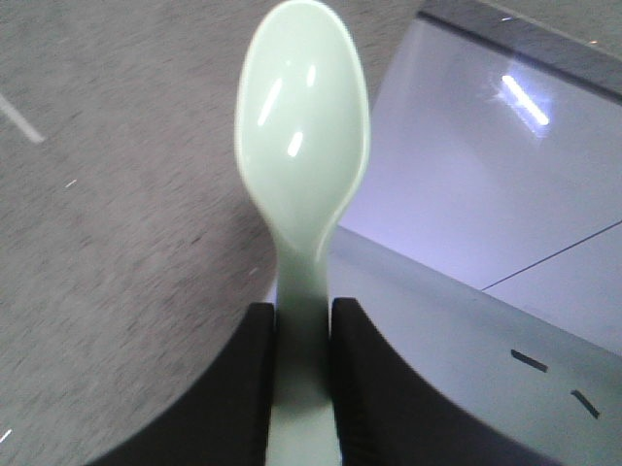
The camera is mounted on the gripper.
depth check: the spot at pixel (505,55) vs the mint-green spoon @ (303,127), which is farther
The spot at pixel (505,55) is deeper.
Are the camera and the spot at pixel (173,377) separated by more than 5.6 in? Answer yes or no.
yes
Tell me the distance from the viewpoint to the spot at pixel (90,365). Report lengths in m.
Somewhere near 0.31 m.
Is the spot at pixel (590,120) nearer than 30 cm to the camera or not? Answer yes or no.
no
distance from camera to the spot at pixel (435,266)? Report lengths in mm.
Roughly 1037 mm.
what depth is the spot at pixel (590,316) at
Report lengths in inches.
It's roughly 36 in from the lens.
